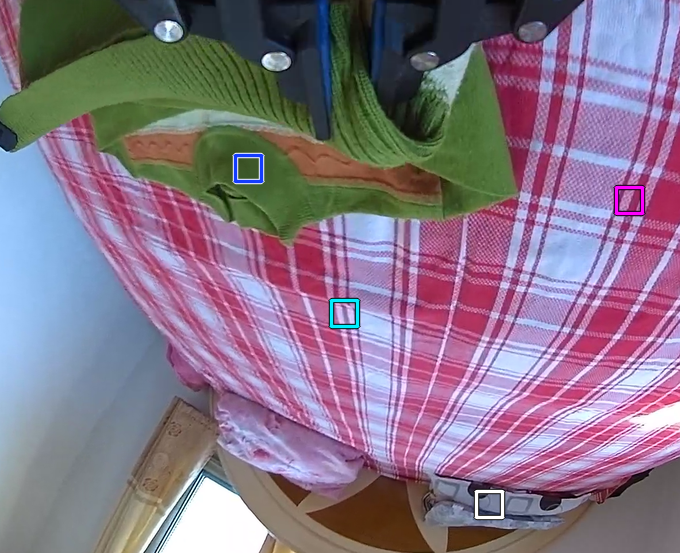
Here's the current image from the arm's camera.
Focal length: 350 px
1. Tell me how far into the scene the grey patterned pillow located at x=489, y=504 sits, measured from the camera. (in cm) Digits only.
98
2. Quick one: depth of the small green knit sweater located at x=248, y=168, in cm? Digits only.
26
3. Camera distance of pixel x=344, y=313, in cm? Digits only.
41
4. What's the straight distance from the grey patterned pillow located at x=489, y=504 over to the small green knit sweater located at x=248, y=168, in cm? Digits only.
130
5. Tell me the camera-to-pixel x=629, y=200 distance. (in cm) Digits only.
17
